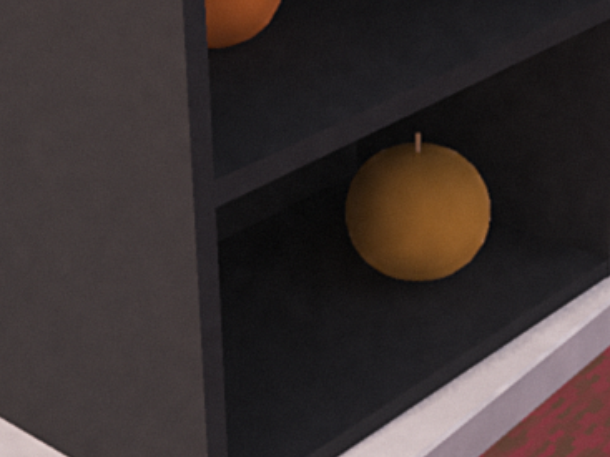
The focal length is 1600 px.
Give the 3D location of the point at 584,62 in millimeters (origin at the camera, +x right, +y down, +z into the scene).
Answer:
(143, -85, 824)

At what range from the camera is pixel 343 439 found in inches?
28.32

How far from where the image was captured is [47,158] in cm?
65.1

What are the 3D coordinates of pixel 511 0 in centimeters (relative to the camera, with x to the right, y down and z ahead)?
(10.0, -11.1, 78.0)

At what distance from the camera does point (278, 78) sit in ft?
2.28

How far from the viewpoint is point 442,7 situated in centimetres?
77.3

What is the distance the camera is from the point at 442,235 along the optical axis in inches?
31.64

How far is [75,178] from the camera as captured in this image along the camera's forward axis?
642 mm

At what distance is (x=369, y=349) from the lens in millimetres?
781

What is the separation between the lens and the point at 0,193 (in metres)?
0.68

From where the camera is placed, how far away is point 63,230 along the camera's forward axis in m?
0.66
